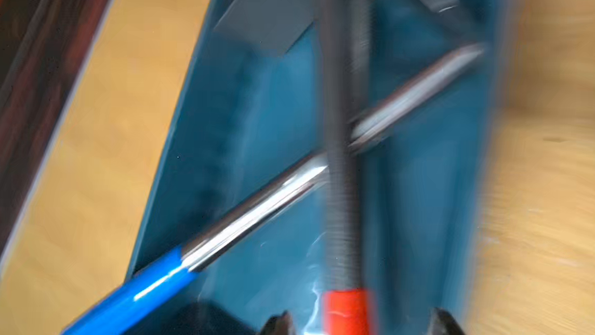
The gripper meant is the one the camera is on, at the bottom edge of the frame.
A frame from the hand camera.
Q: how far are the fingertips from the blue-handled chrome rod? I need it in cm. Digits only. 19.2
